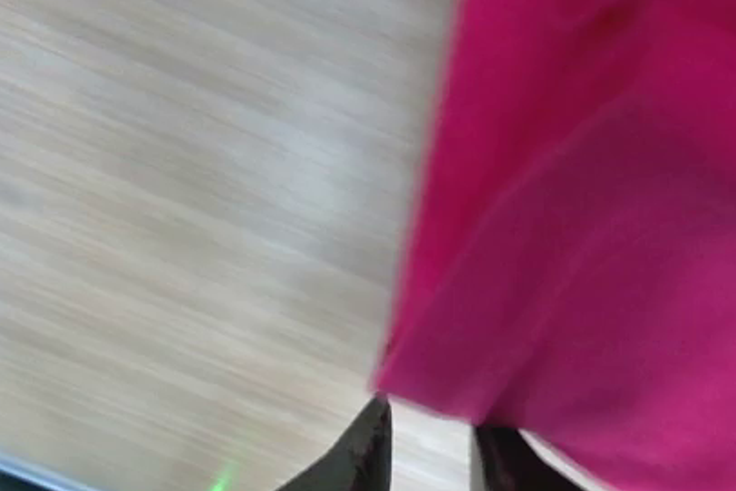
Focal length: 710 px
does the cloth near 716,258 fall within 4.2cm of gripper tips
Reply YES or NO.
NO
